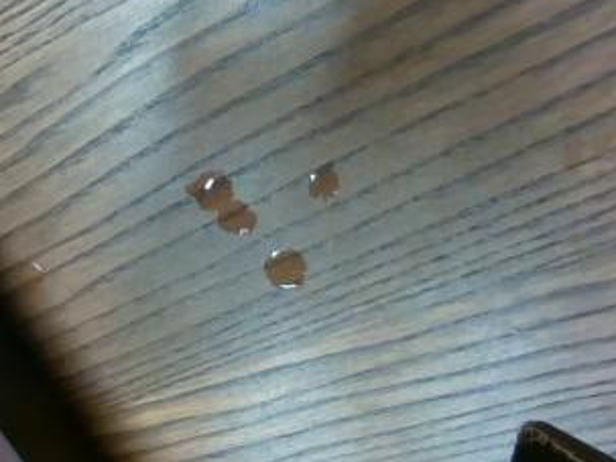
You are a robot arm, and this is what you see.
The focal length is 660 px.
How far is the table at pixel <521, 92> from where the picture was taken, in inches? 7.5 inches
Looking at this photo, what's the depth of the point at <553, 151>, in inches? 7.8 inches
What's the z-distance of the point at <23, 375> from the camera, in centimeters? 22.0 centimeters
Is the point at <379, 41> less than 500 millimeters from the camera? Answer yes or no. yes
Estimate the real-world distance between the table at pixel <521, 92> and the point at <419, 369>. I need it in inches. 3.7 inches
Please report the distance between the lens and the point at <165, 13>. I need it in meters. 0.182 meters
